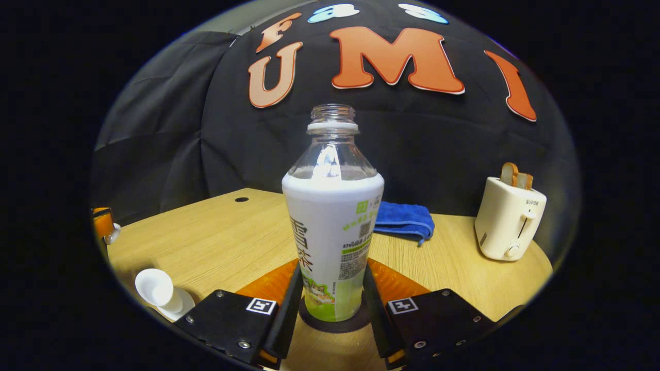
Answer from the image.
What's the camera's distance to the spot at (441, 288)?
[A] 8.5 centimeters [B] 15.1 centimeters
B
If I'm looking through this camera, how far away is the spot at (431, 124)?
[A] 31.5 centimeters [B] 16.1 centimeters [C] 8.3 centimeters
A
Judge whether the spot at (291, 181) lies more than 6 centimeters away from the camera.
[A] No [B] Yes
B
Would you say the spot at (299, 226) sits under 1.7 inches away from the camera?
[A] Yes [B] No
B
